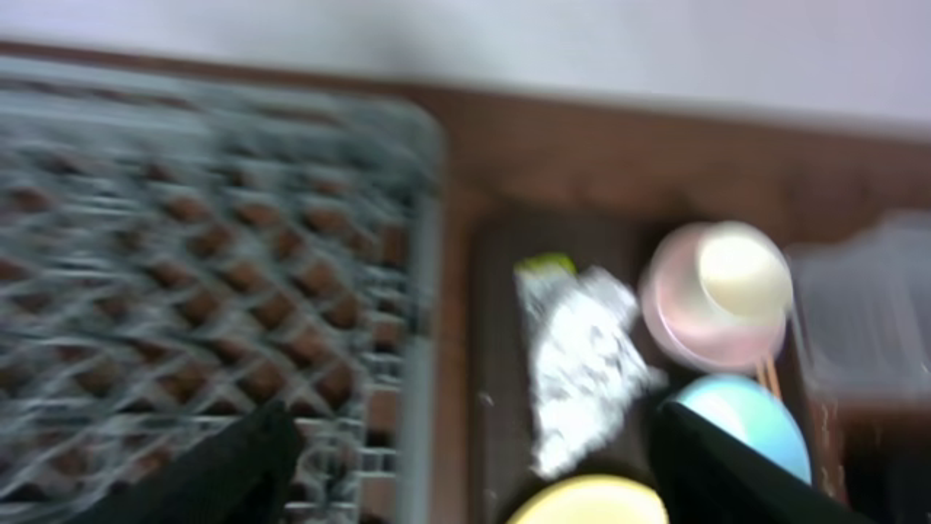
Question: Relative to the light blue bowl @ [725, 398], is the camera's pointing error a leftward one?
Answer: Yes.

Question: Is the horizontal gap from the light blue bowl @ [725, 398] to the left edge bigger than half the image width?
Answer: Yes.

